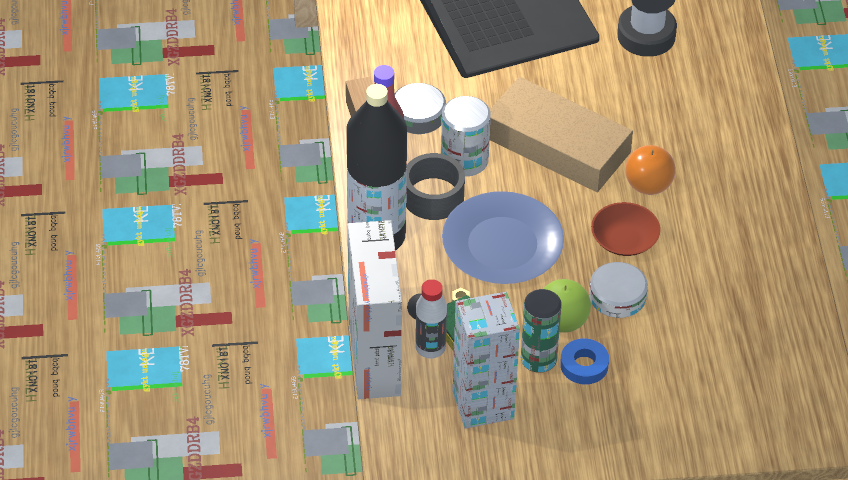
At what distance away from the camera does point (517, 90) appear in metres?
4.380

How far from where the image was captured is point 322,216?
510.9 cm

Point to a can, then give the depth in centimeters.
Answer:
(466, 133), 425.1 centimeters

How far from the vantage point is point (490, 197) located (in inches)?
168.61

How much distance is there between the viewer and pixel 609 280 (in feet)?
13.628

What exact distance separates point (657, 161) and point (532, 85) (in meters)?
0.253

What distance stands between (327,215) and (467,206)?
0.874 metres

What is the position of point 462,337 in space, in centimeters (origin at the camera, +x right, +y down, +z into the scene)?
(5.3, 13.5, 390.2)

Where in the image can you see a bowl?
[625,228]

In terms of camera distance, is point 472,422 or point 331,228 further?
point 331,228

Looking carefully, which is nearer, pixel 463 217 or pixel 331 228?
pixel 463 217

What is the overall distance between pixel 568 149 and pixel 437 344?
1.369ft

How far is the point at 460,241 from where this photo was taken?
4233 millimetres

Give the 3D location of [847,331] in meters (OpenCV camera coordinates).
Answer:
(0.745, 0.161, 4.951)

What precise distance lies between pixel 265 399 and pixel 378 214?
2.551 feet

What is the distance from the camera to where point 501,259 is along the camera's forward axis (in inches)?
166.07

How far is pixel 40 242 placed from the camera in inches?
199.18

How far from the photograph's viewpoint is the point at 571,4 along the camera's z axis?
456.2 centimetres
